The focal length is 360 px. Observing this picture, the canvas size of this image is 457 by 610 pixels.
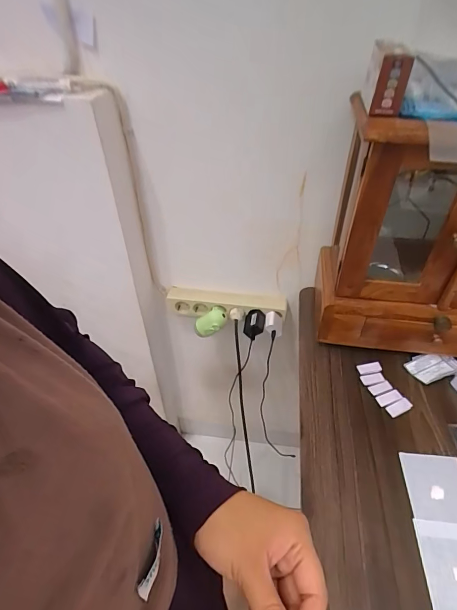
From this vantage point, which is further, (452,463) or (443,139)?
(452,463)

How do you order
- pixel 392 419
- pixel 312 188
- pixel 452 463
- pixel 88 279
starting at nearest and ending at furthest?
pixel 452 463
pixel 392 419
pixel 312 188
pixel 88 279

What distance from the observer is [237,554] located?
235 mm

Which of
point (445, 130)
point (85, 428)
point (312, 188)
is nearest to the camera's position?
point (85, 428)

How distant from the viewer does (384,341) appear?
661 mm

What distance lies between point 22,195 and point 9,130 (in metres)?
0.12

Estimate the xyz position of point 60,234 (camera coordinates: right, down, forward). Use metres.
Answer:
(-0.340, -0.143, 0.730)

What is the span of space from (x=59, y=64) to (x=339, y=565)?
870 mm

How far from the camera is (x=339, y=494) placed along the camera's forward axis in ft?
1.64

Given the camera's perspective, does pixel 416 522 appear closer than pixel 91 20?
Yes

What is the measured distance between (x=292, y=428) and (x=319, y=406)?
726mm

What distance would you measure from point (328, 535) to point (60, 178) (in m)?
0.71

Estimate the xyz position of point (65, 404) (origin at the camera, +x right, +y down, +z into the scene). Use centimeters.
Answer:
(-8.3, 5.1, 18.4)

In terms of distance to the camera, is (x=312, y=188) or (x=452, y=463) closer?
(x=452, y=463)

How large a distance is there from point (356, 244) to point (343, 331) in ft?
0.55

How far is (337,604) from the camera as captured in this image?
1.359 feet

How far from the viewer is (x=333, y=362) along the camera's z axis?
0.66 metres

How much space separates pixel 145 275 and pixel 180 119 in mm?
413

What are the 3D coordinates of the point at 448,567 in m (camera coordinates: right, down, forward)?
(0.264, 0.314, 0.432)

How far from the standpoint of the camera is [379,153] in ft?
1.46

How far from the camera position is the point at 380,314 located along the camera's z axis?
2.010ft

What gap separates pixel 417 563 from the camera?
43.7cm

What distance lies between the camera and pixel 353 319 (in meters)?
0.63
